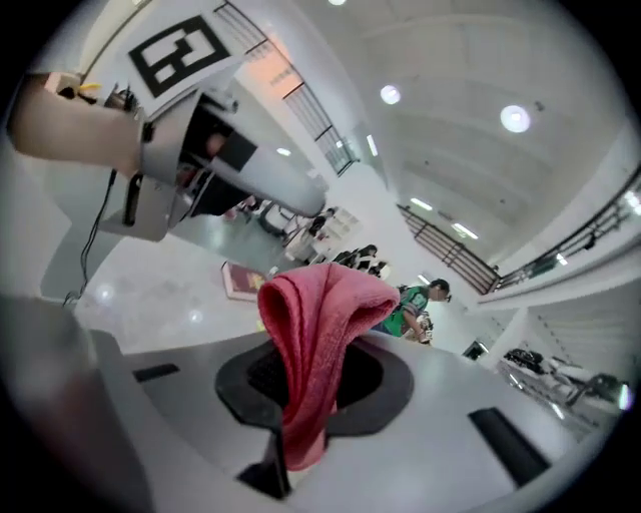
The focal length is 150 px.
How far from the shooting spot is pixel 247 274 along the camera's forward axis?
60.9 centimetres

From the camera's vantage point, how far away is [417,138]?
154.98 inches

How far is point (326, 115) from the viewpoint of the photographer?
3.569 meters

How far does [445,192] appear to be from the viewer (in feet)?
15.090

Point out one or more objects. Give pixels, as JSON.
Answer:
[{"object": "pink cloth", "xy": [322, 330]}]

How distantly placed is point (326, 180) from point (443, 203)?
4.787 metres

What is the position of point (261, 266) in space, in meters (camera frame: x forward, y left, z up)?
(2.616, 1.028, -0.286)

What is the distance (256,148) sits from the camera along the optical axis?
0.075 m

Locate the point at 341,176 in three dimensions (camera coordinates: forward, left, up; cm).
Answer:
(462.8, -71.0, 238.4)

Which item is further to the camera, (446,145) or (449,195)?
(449,195)

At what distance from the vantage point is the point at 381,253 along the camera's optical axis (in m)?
3.449

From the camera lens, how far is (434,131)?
3232 millimetres

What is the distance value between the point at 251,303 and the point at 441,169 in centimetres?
649.5

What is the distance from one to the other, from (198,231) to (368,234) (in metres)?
3.563

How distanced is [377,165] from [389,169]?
0.642 m

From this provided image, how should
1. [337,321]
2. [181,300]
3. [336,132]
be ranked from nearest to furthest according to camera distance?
[337,321] < [181,300] < [336,132]

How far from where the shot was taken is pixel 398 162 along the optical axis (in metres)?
5.452

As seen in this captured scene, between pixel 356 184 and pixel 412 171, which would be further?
pixel 412 171
